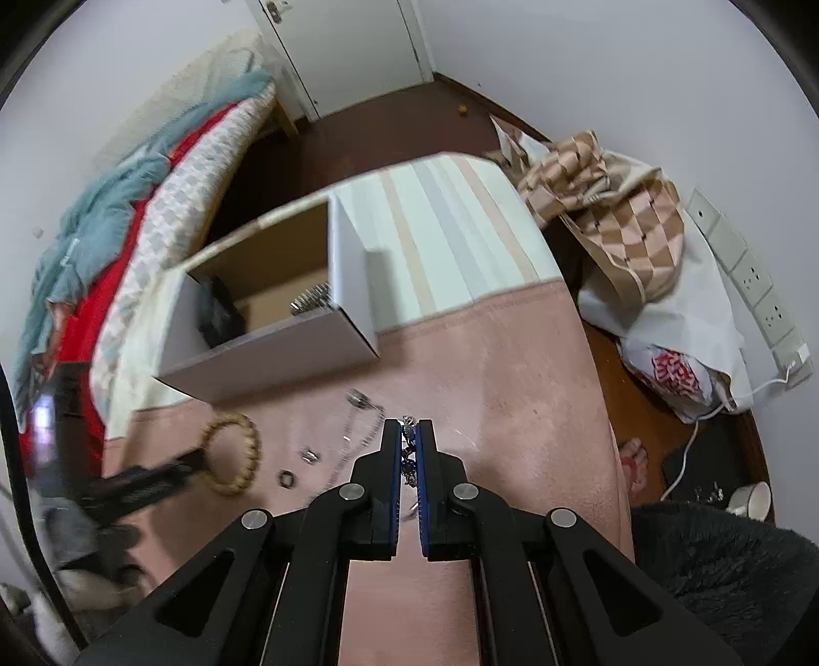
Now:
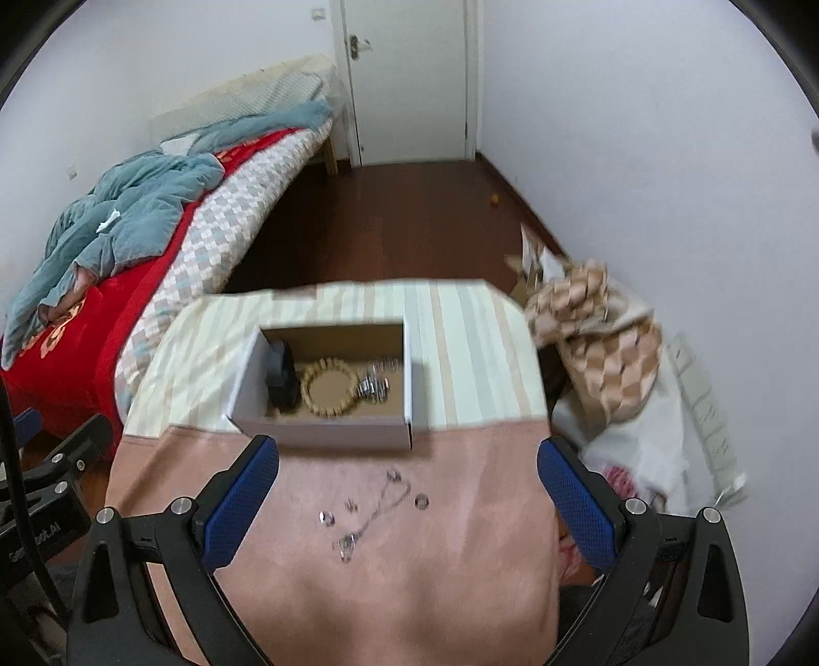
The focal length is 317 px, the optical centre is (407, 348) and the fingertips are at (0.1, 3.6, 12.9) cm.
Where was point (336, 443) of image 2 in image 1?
[281, 374]
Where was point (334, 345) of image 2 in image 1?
[272, 264]
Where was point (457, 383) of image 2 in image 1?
[428, 261]
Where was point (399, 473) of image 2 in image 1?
[365, 395]
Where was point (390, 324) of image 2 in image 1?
[313, 206]
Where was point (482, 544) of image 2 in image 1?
[506, 476]
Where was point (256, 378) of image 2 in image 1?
[188, 326]
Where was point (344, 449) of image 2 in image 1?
[294, 380]
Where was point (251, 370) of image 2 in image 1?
[179, 318]
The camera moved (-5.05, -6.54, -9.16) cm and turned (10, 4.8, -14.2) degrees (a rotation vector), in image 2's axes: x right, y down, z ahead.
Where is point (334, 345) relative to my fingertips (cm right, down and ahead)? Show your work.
Match in image 1: (272, 264)
Lens distortion: too large to triangulate
Estimated depth ~ 36.3 cm
Right of the camera ~ -8.6 cm
Down from the camera ~ -0.3 cm
From the fingertips = (right, down, depth) - fingertips = (-8.6, -0.3, 36.3) - (0.1, 3.6, 12.9) = (-8.7, -3.9, 23.4) cm
Is that point where the fingertips would close? no
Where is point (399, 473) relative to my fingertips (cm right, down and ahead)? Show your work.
Match in image 1: (365, 395)
Lens distortion: small
With the camera's turn undone = (365, 395) rotated by (-10, -4.8, 14.2) degrees = (318, 438)
Shift in x = 318 - 399 = -81 px
Pixels from centre = 318 - 407 = -89 px
Depth = (focal length * move right - pixels from centre * move ahead) / shift = (317 * (-5.05) - (-89) * (-9.16)) / (-81) = (-1600.85 - 815.24) / (-81) = -2416.09 / (-81) = 29.8 cm
Right of the camera ~ -0.9 cm
Down from the camera ~ 12.5 cm
From the fingertips = (right, down, depth) - fingertips = (-0.9, 12.5, 29.8) - (0.1, 3.6, 12.9) = (-1.0, 8.9, 16.9) cm
Is that point where the fingertips would close? no
